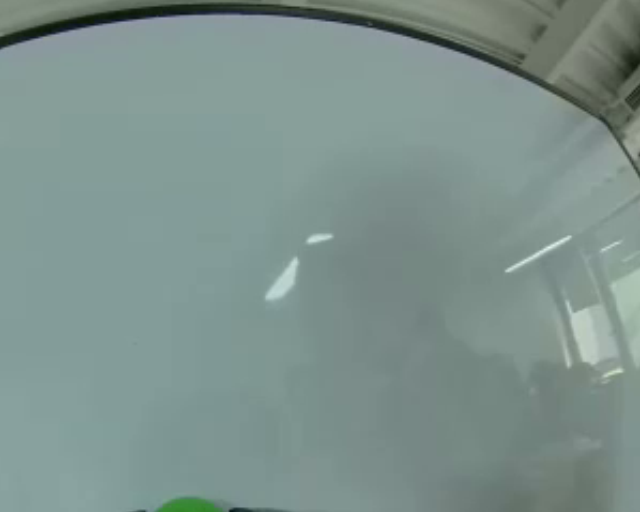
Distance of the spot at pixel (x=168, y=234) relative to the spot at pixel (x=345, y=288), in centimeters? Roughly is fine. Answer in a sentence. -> Going straight from the spot at pixel (x=345, y=288) to the spot at pixel (x=168, y=234) covers 8 cm.
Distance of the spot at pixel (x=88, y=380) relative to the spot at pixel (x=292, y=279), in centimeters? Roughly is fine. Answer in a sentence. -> Going straight from the spot at pixel (x=292, y=279) to the spot at pixel (x=88, y=380) covers 9 cm.
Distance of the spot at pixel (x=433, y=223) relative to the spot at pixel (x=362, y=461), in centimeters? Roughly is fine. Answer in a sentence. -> Going straight from the spot at pixel (x=362, y=461) to the spot at pixel (x=433, y=223) covers 13 cm.
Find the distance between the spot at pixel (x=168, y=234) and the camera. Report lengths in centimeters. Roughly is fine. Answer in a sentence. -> The camera is separated from the spot at pixel (x=168, y=234) by 13 cm.
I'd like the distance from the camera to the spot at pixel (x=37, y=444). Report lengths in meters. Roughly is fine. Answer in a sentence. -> The camera is separated from the spot at pixel (x=37, y=444) by 0.07 m.
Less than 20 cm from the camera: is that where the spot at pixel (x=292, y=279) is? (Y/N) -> Y
